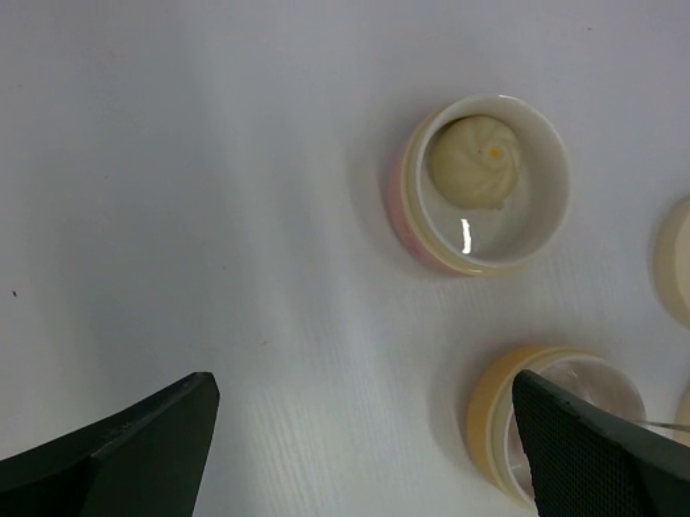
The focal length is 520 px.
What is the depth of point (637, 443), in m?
0.090
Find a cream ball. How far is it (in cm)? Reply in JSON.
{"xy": [479, 158], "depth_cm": 32.1}
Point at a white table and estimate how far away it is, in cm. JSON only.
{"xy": [125, 197], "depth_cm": 31.9}
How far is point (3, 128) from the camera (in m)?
0.303
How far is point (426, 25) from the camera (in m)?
0.363
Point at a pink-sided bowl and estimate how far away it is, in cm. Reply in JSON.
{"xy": [548, 211], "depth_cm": 34.5}
